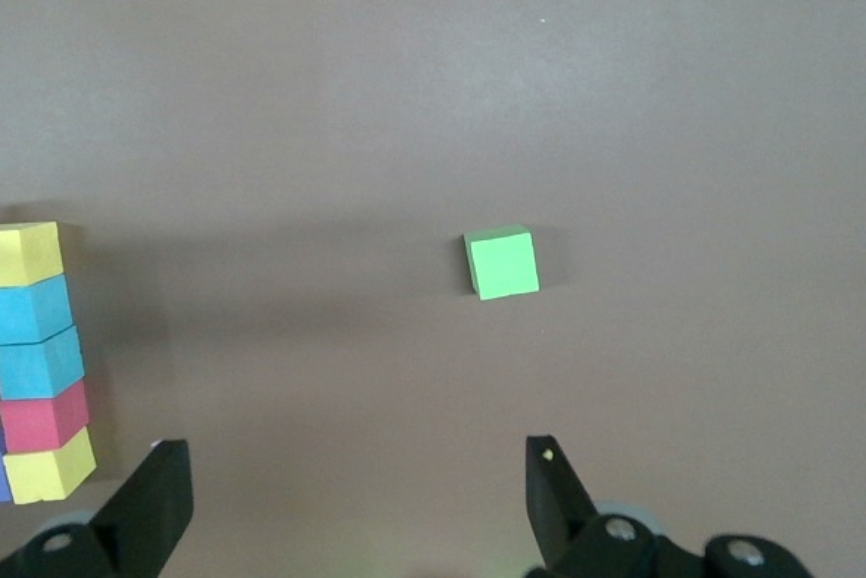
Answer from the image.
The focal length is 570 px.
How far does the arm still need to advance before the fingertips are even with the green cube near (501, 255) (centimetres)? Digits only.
39.1

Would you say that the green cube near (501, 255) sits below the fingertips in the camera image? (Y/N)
N

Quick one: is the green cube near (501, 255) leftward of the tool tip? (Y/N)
N

